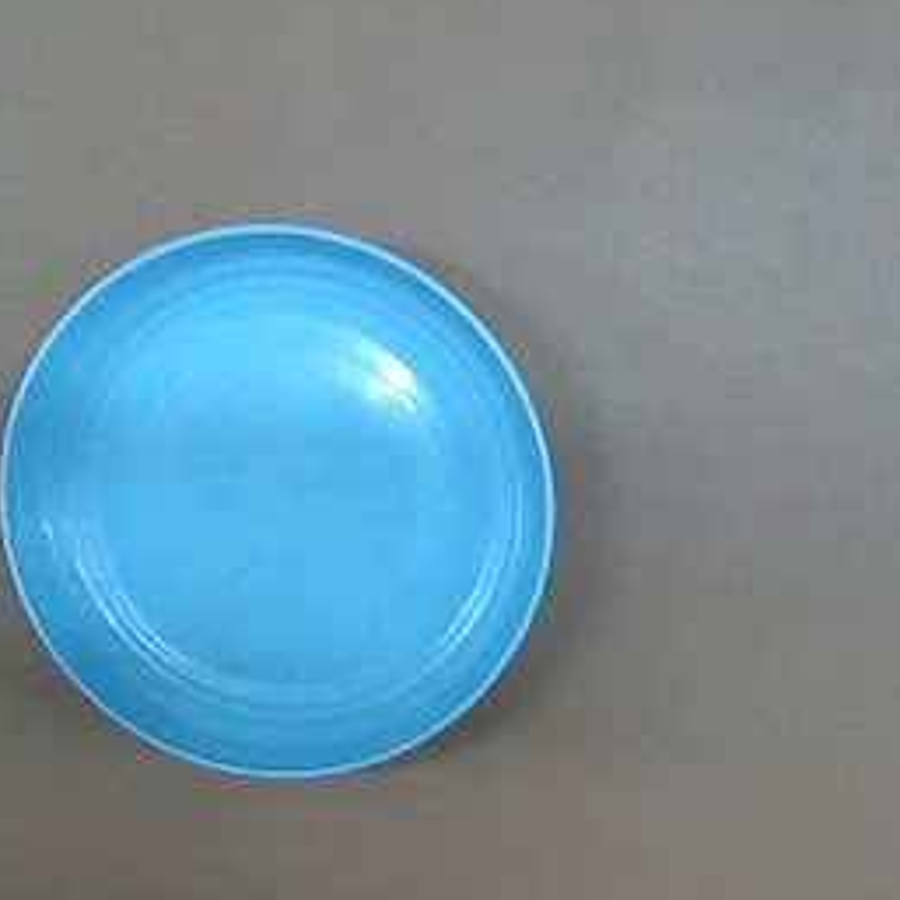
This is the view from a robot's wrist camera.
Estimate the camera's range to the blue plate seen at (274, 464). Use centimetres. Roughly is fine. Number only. 50
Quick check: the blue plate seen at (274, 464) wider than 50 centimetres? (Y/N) N
